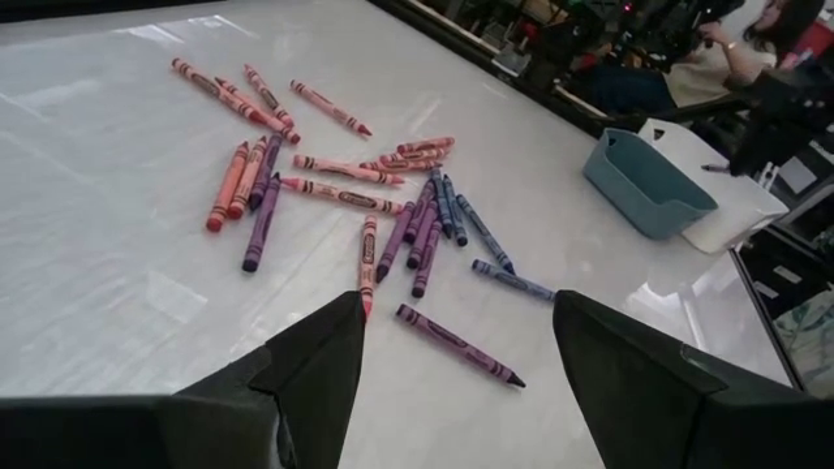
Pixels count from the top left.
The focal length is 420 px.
Is the pink crayon @ (319,102) to the gripper's left or to its right? -> Left.
does the tool need to go right to center on the reddish crayon @ (239,160)
(Y/N) -> N.
Operator question: is the purple crayon @ (415,319) to the gripper's left in this view? (Y/N) -> Y.
Tell me the up/down offset of the purple crayon @ (415,319) relative to the end effector's line of sight in the wrist image. Roughly is fine. -> 3 inches down.
What is the forward (approach-axis) distance from the jaw tips to the pink crayon @ (319,102)? Roughly is fine. -> ~11 inches.
